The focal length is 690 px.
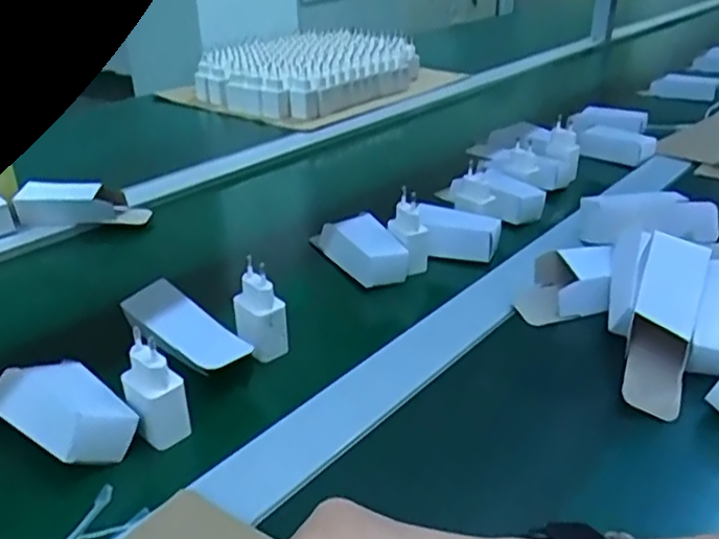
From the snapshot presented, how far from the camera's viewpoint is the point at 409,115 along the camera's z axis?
1424mm

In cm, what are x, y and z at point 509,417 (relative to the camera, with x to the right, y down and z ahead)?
(12.5, 12.4, 58.1)

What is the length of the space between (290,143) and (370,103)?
0.215 meters

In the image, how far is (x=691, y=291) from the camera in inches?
22.19

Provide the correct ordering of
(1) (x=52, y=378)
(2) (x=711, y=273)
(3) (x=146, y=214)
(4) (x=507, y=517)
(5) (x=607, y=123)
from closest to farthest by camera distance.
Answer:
(1) (x=52, y=378) → (2) (x=711, y=273) → (4) (x=507, y=517) → (3) (x=146, y=214) → (5) (x=607, y=123)

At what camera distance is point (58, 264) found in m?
0.790

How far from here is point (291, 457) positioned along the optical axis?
672 millimetres

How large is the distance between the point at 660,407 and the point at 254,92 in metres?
0.861

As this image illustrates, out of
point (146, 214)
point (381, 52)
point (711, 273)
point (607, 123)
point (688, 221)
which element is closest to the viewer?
point (711, 273)

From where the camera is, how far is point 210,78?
3.975 ft

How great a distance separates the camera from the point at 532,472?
58.8 centimetres

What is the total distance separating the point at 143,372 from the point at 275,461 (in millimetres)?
263

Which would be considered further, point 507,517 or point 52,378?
point 507,517

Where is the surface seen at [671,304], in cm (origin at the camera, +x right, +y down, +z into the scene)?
(26.3, 2.9, 58.4)

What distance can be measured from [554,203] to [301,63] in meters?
0.529

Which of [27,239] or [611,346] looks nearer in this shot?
[611,346]

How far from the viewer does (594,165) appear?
96.7 cm

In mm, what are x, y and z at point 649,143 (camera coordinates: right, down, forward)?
(392, -170, 939)

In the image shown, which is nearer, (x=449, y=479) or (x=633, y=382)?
(x=633, y=382)

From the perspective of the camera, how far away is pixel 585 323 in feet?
1.882

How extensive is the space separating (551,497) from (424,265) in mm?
239

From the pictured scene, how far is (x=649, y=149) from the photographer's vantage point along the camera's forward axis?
0.936 m

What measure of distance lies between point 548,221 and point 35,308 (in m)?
0.638
